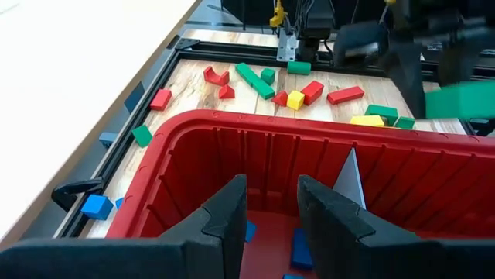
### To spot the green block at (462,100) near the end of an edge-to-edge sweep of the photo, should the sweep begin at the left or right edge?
left

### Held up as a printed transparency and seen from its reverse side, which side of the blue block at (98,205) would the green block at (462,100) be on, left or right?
left

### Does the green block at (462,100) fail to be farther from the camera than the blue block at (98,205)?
yes

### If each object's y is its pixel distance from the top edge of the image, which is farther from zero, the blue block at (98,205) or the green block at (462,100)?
the blue block

